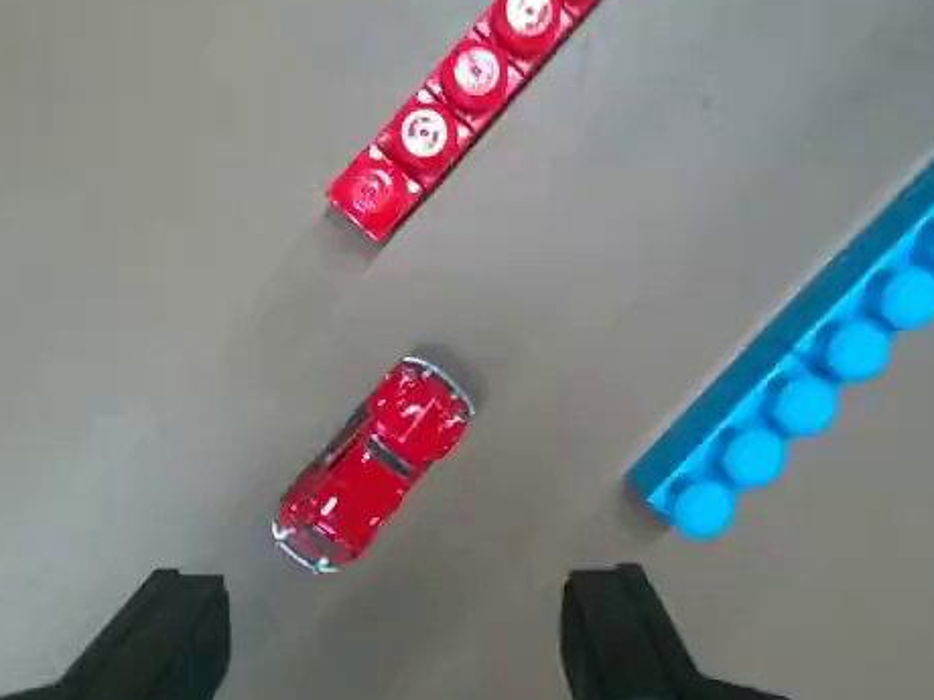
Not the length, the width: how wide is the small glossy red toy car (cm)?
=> It's about 4.3 centimetres across.
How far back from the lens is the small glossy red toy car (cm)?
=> About 35.8 centimetres.
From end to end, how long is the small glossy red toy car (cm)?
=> I make the small glossy red toy car about 11.9 centimetres.
